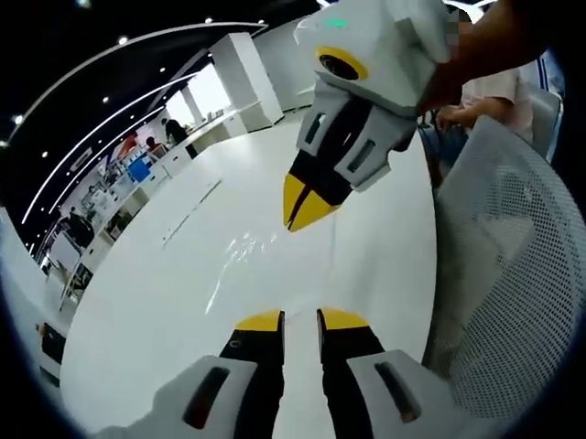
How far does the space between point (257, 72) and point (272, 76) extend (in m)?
0.684

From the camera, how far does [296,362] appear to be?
168 mm

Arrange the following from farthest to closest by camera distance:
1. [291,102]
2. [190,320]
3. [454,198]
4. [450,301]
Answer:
[291,102]
[190,320]
[454,198]
[450,301]

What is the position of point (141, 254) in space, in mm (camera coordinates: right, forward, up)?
(-489, 451, -106)

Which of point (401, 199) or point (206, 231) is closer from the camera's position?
point (401, 199)

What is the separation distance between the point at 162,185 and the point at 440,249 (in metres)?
2.599

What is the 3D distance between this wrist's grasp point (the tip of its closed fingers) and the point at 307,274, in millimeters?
127

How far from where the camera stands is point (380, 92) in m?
0.079

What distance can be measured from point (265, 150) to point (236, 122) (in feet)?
10.166

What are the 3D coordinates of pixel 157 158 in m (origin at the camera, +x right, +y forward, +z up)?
(-2.785, 2.961, 1.231)

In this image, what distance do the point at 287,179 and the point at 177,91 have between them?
291.52 inches

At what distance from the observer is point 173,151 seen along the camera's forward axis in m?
2.443

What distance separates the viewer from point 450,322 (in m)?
0.137

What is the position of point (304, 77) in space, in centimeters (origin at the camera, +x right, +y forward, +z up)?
(14.3, 376.6, 347.8)

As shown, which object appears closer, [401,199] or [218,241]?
[401,199]

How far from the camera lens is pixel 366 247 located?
0.814ft

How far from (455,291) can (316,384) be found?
0.593 feet

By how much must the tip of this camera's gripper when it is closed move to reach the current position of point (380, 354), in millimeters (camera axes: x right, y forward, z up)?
(34, -67, -1)

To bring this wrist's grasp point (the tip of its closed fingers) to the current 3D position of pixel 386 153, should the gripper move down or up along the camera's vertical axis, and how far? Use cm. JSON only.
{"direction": "up", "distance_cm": 9.6}

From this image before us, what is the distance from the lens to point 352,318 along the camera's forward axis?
0.290 feet

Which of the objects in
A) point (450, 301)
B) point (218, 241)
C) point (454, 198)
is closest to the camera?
point (450, 301)

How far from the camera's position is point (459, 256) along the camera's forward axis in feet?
0.561

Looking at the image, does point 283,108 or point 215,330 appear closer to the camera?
point 215,330

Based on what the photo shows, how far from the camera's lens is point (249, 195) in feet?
1.481

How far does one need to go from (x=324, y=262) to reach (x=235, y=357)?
20.1cm

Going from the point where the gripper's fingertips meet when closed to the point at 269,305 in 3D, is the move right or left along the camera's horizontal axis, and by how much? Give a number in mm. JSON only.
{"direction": "left", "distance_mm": 35}

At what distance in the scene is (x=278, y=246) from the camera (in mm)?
302
